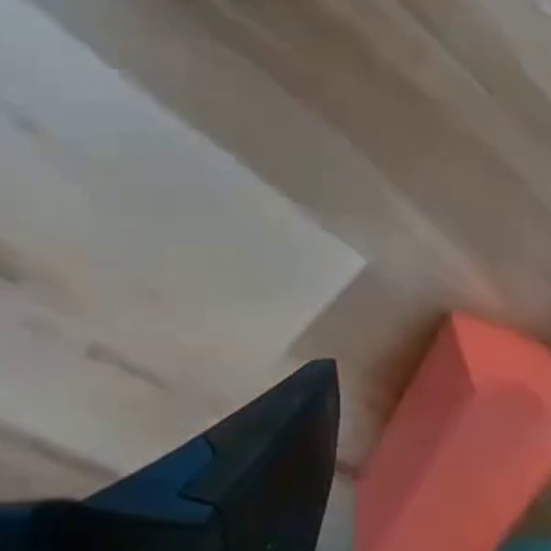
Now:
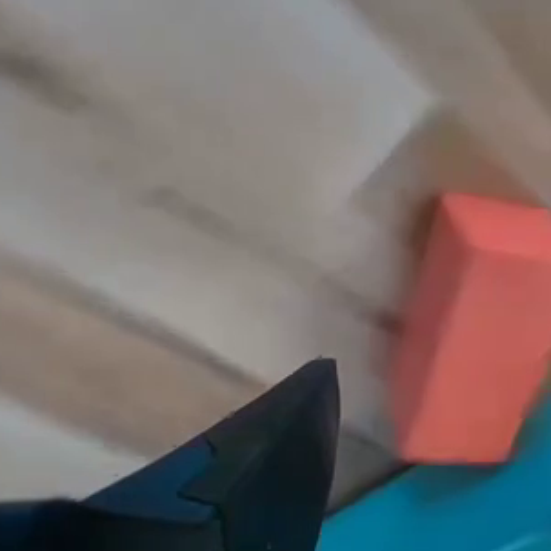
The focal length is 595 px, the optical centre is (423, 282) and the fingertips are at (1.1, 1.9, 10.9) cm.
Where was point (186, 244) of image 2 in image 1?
[126, 395]
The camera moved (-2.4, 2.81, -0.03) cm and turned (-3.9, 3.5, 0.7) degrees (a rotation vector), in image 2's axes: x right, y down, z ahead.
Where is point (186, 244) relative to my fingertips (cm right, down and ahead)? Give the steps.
In image 1: (126, 395)
Lens distortion: small
Without the rotation = (126, 395) rotated by (3.9, -3.5, -0.7) degrees = (84, 360)
Disparity in y = 360 - 244 = 116 px
Pixels from centre = 360 - 282 = 78 px
Depth = (focal length · move down - pixels from centre · move ahead) / disparity = (595 · 2.81 - 78 · (-0.03)) / 116 = (1671.95 - (-2.34)) / 116 = 1674.29 / 116 = 14.4 cm
Right of the camera = (x - centre x) · depth / focal length = (186 - 423) · 14.4 / 595 = -5.7 cm
Down from the camera = (y - centre y) · depth / focal length = (244 - 282) · 14.4 / 595 = -0.9 cm
Offset = (right, down, depth) - fingertips = (-5.7, -0.9, 14.4) - (1.1, 1.9, 10.9) = (-6.8, -2.8, 3.5) cm
Would the fingertips close on that exact spot? no
